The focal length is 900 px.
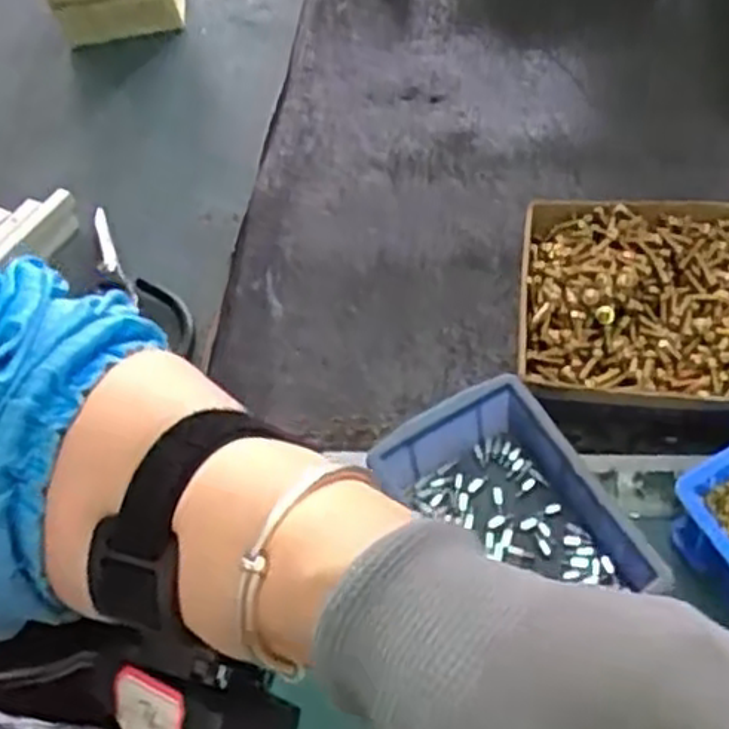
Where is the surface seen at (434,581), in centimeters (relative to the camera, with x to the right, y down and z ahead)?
(1.8, 5.3, 22.8)

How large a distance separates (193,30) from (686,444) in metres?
0.56

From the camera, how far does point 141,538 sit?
0.28 metres

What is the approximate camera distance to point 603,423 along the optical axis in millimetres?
524

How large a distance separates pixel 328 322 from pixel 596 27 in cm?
42.6

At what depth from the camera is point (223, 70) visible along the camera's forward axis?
0.77 meters

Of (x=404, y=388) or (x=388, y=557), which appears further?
(x=404, y=388)

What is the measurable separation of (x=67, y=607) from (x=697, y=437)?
348 mm

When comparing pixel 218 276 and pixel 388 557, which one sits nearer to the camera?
pixel 388 557

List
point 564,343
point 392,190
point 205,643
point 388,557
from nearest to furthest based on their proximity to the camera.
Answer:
point 388,557 < point 205,643 < point 564,343 < point 392,190

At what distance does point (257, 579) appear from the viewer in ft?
0.83

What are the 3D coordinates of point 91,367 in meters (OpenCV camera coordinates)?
(-0.088, 0.000, 0.306)

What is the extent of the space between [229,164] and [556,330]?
310 mm

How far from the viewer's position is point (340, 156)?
2.249 feet

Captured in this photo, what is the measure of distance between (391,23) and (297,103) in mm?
131

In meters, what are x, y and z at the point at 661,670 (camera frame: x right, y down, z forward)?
(0.068, 0.069, 0.207)

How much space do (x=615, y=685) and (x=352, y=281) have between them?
0.43 meters

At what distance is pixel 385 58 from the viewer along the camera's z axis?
742 millimetres

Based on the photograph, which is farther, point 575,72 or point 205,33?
point 205,33

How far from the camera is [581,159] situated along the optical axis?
0.66 meters

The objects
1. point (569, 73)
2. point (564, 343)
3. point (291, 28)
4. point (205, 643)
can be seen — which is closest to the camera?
point (205, 643)

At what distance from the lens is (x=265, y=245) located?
64.2 cm

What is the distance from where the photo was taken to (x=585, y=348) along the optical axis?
51.9 centimetres
